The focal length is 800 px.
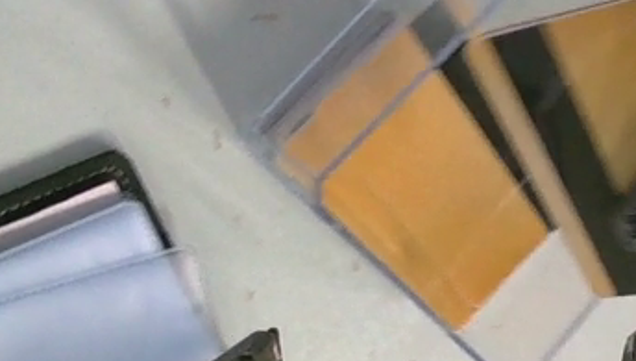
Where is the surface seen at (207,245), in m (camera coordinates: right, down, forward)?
(-0.032, 0.020, 0.246)

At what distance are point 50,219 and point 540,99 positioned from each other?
0.132 m

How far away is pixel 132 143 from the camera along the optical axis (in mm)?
232

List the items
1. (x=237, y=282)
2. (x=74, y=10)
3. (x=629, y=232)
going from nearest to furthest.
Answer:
(x=629, y=232) < (x=74, y=10) < (x=237, y=282)

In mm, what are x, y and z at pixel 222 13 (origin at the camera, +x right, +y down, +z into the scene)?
(-25, -45, 231)

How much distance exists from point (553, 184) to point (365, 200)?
67 millimetres

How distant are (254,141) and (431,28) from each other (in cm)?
6.6

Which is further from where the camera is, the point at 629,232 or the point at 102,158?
the point at 102,158

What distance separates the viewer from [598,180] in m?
0.172

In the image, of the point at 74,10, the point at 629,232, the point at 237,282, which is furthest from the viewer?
the point at 237,282

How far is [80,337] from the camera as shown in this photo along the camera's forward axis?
0.758 feet

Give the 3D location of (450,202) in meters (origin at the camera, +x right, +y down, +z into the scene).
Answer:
(0.041, 0.007, 0.241)

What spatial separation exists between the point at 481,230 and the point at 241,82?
0.085 m

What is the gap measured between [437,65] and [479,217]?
0.167ft

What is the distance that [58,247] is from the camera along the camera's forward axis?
0.736ft

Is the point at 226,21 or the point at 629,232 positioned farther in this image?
the point at 226,21

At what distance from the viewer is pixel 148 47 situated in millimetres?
227

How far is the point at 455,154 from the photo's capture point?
0.235 meters

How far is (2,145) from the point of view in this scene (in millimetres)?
221

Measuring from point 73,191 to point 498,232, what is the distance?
0.124m

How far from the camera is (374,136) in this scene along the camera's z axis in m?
0.222

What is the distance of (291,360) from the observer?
266 millimetres

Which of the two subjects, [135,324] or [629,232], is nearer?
[629,232]
